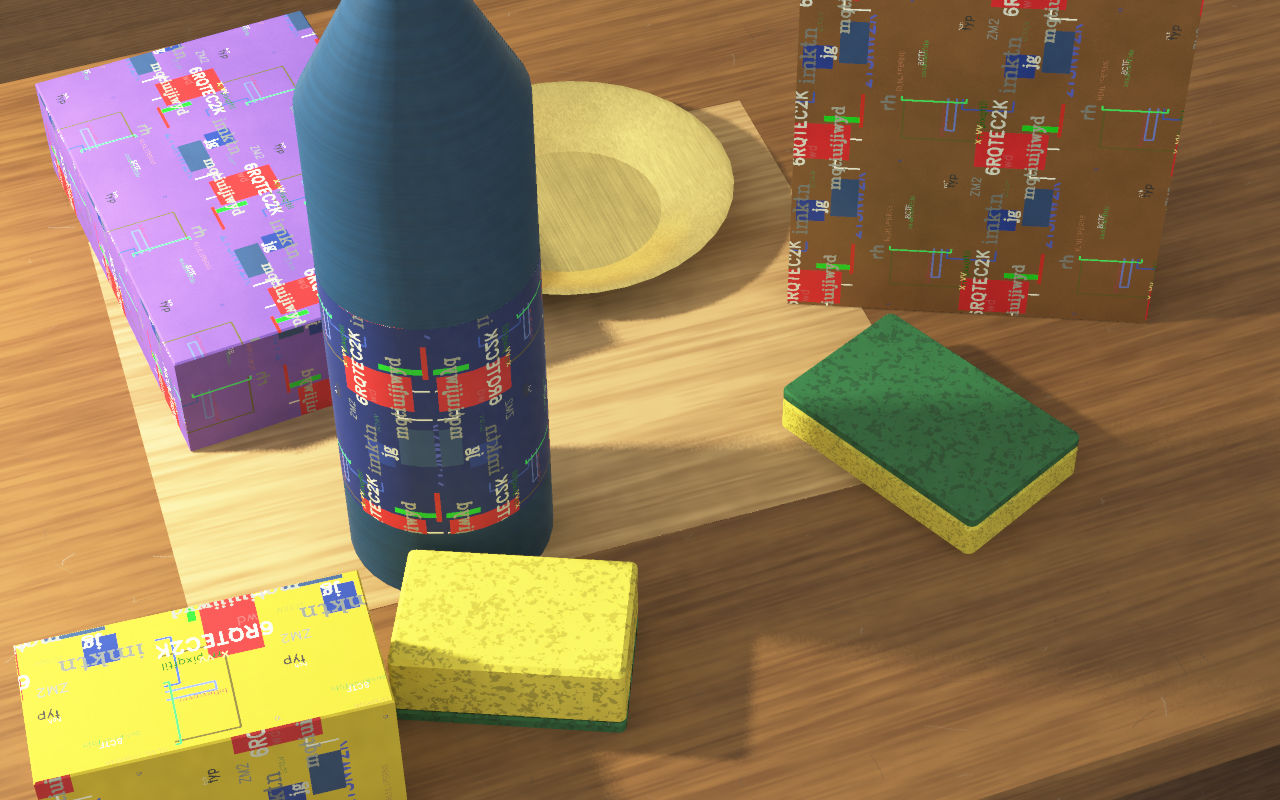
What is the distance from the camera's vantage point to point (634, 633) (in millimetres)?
1026

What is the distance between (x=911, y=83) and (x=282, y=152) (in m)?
0.302

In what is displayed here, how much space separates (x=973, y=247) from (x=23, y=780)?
47.9cm

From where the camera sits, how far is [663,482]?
1104 mm

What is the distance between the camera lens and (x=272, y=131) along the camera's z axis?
1.194 metres

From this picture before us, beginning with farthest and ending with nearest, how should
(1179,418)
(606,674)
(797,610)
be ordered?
(1179,418), (797,610), (606,674)

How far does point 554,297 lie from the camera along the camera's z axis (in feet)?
3.906

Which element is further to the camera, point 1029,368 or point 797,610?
point 1029,368

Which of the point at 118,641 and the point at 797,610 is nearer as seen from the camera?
the point at 118,641

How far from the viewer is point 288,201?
1158 mm

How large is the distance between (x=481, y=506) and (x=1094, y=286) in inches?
12.64

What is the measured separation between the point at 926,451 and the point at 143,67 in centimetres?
43.6

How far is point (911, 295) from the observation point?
1174mm

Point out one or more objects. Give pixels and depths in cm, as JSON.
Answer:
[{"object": "sponge", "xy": [930, 432], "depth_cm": 109.1}]

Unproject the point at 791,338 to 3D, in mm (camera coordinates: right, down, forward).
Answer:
(70, -29, 1169)

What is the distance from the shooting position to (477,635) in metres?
0.996

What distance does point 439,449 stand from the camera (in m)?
0.994

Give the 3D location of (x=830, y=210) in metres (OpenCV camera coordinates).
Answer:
(0.086, -0.086, 1.142)
